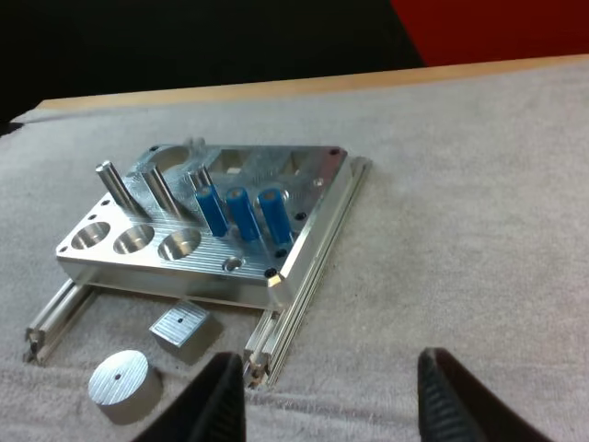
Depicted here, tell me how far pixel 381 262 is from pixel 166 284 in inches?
7.58

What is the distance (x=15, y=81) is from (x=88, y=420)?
1.227 m

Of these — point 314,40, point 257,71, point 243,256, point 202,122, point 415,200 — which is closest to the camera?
point 243,256

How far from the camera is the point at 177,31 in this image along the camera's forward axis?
1180mm

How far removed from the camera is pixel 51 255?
0.637m

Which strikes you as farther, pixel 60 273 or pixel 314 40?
pixel 314 40

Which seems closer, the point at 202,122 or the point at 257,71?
the point at 202,122

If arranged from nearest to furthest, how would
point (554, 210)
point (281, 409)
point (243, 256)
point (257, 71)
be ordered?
point (281, 409)
point (243, 256)
point (554, 210)
point (257, 71)

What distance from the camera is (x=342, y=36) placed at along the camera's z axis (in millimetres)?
1082

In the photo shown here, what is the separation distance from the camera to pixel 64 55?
1.309 m

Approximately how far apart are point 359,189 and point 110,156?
0.385m

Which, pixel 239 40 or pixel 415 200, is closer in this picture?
pixel 415 200

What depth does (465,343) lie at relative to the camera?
42.1 centimetres

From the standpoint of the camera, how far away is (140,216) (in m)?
0.549

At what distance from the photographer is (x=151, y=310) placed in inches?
20.86

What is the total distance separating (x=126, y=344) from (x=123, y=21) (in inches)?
35.89

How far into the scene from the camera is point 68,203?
71.4 cm

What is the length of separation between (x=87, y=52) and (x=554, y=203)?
3.672 ft

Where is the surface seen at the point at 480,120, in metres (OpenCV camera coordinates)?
(0.199, -0.123, 0.629)

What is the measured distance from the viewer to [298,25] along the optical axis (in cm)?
109.3

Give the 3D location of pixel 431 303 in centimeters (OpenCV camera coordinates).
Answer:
(10.5, 5.9, 45.6)

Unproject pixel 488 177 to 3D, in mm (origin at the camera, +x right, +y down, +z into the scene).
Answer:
(183, -52, 554)

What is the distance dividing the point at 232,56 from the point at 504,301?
0.907m
